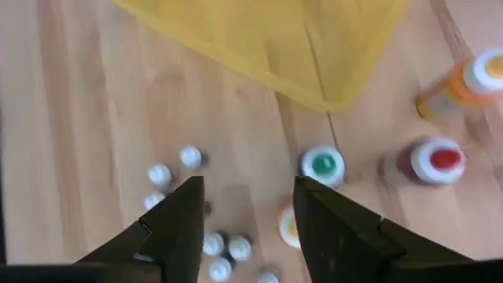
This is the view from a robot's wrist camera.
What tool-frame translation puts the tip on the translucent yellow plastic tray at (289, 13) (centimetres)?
right 5.7, up 5.1 and forward 27.6

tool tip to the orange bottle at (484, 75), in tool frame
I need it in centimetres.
right 15.7, up 1.6 and forward 12.1

